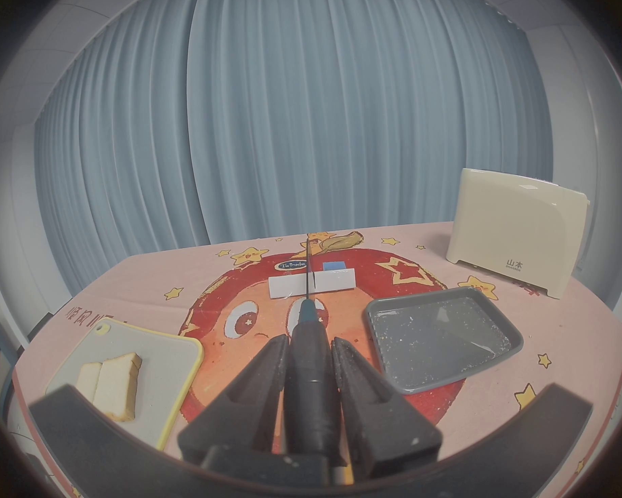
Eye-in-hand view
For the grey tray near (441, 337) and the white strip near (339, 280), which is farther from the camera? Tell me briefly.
The white strip, I'd say.
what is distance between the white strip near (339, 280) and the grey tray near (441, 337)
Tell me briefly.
Around 13.7 centimeters, point to point.
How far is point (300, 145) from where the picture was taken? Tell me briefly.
Estimated at 80.2 centimeters.
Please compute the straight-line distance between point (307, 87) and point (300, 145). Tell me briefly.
Around 30.2 centimeters, point to point.
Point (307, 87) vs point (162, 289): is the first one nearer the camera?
no
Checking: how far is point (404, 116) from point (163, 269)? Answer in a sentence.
That's roughly 121.1 centimeters.
